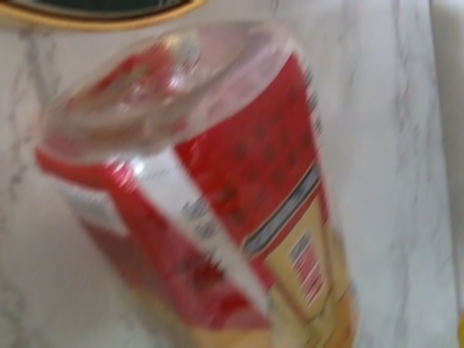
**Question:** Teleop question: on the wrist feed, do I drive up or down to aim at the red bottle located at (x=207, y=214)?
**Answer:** Up.

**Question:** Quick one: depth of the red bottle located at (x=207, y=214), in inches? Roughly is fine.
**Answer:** 4 inches.

